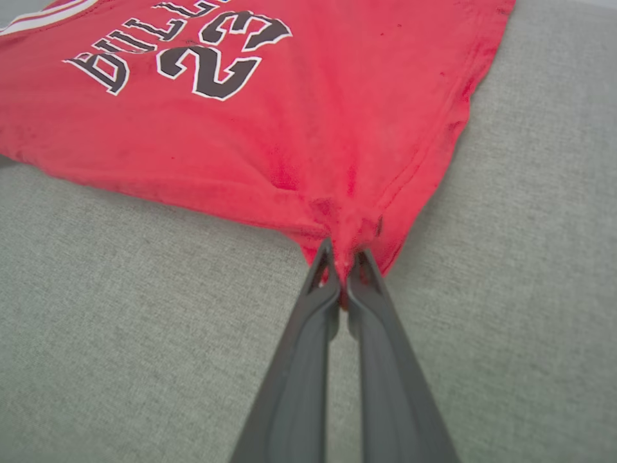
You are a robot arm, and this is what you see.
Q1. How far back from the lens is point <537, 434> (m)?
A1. 0.114

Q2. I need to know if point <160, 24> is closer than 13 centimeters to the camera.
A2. no

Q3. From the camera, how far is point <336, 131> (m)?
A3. 0.178

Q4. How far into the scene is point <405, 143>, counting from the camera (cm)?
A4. 16.7

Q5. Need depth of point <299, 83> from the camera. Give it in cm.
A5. 20.0

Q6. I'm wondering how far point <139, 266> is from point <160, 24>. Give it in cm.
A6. 21.8

